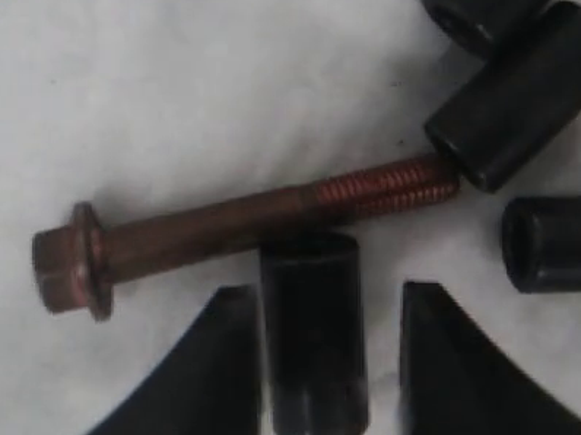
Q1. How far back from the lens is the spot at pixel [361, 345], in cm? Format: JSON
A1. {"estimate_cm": 13.1}

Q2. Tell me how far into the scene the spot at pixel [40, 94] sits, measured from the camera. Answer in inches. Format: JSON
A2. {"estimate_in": 5.1}

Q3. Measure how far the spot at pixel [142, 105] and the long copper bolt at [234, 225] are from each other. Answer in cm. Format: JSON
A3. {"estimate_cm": 2.8}

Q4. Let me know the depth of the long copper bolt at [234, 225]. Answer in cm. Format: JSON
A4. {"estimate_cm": 13.1}

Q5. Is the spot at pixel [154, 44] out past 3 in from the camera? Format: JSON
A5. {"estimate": true}

